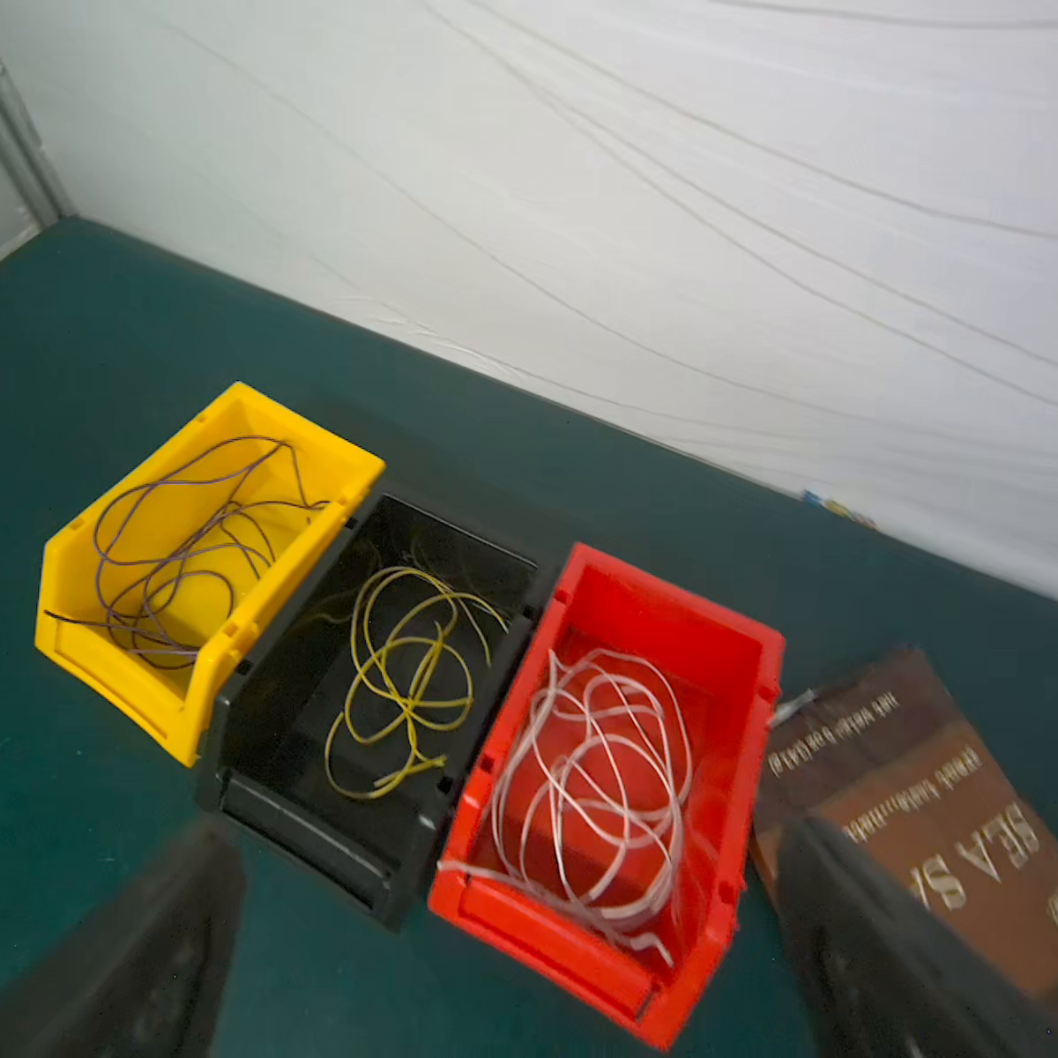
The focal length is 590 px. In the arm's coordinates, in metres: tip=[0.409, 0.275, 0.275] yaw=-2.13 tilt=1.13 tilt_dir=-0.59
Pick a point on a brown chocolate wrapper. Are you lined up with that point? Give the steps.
Brown chocolate wrapper: pixel (944, 805)
Where the gripper would land, going straight down: (471, 966)
Offset right in the image ≈ 0.261 m
Offset up in the image ≈ 0.070 m
Image right, in the arm's axes = (cos(yaw), sin(yaw)) = (cos(-2.13), sin(-2.13)) = (-0.531, -0.848)
Image up, in the arm's axes = (-sin(yaw), cos(yaw)) = (0.848, -0.531)
Move = offset right × image right + offset up × image up = 0.261 × (-0.531, -0.848) + 0.070 × (0.848, -0.531) = (-0.079, -0.258) m
Goal = tip + move = (0.409, 0.275) + (-0.079, -0.258) = (0.330, 0.017) m
Distance to move = √((-0.079)² + (-0.258)²) = 0.270 m
Lined up (within 0.02 m)? 0.270 ≥ 0.02, so no
